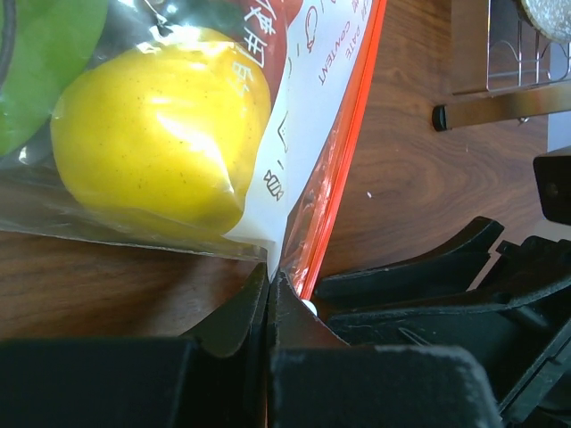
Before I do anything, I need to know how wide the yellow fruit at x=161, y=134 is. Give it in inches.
2 in
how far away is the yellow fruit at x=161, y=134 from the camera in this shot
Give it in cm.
10 cm
